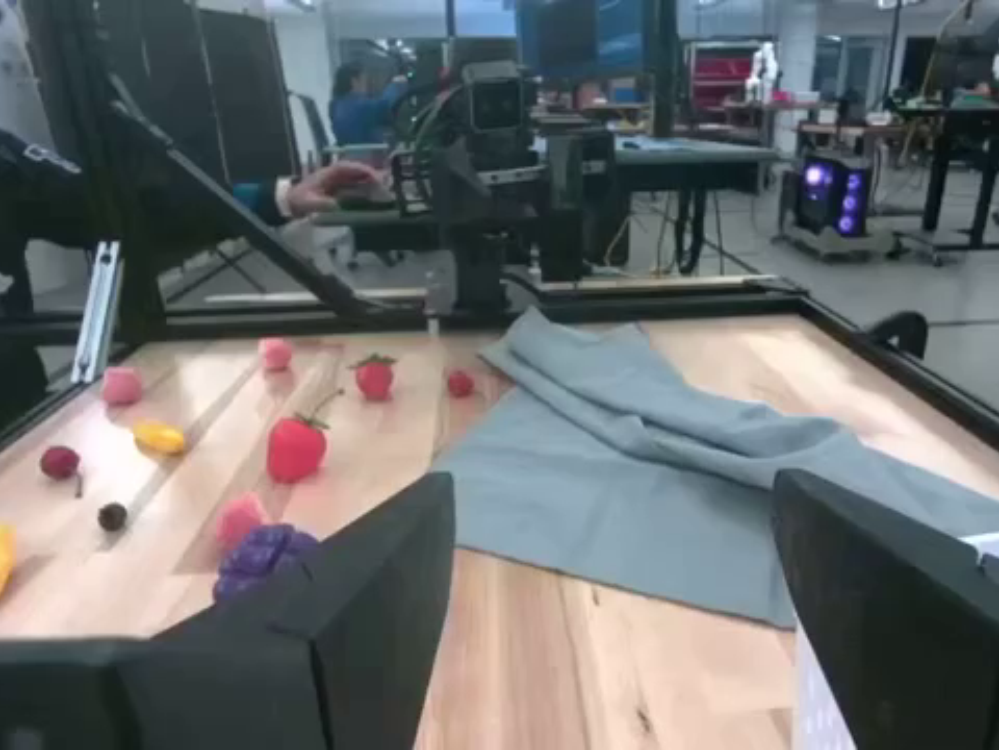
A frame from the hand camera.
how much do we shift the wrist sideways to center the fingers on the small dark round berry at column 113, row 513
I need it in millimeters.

275 mm to the left

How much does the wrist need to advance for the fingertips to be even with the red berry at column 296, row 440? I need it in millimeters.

310 mm

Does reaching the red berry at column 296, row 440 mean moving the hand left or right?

left

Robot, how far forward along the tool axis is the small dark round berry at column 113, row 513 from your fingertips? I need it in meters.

0.253 m

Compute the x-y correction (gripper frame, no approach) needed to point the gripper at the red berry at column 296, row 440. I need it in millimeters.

181 mm to the left, 141 mm down

